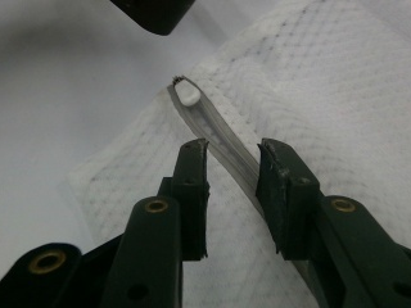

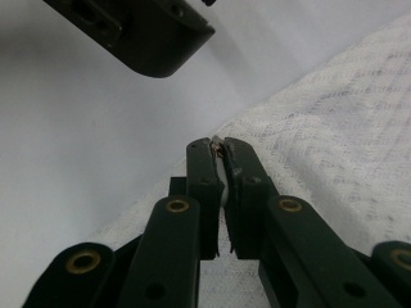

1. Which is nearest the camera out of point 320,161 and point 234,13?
point 320,161
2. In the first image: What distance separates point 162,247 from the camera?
around 59 mm
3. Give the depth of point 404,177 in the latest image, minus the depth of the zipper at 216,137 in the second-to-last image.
-49 mm
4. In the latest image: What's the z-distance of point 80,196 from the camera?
around 130 mm
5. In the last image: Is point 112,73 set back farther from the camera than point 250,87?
yep
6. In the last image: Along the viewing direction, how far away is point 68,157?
around 139 mm
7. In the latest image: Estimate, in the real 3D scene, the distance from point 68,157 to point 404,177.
around 144 mm
